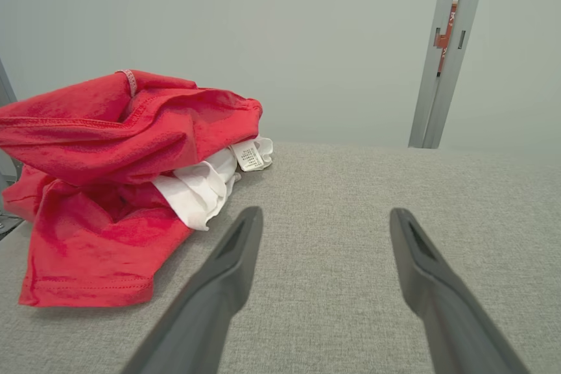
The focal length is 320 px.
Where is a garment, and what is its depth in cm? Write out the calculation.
Location: (119, 128)
Edges: (110, 75), (155, 270)
Apparent size = √((155 − 110)² + (270 − 75)²) = 200 px
Physical size ≈ 15.3 cm
Depth = focal length × physical size / apparent size = 320 × 15.3 / 200 = 24.5 cm
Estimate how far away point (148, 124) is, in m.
0.248
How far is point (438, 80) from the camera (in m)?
0.691
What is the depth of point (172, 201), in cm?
26.5
